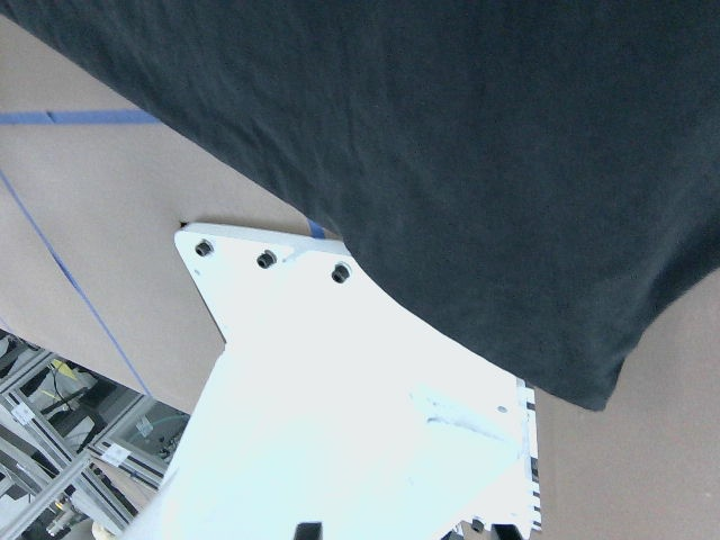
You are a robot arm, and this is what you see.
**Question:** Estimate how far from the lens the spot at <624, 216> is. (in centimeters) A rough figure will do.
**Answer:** about 21cm

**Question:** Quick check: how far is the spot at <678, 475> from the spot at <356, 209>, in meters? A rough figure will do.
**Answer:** about 0.24m

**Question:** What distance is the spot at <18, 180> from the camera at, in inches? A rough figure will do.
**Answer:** about 19in

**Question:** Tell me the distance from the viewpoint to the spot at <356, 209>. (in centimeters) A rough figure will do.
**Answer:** about 29cm

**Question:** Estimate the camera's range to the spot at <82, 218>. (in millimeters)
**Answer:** about 476mm

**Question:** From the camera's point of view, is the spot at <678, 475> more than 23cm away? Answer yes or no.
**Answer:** yes

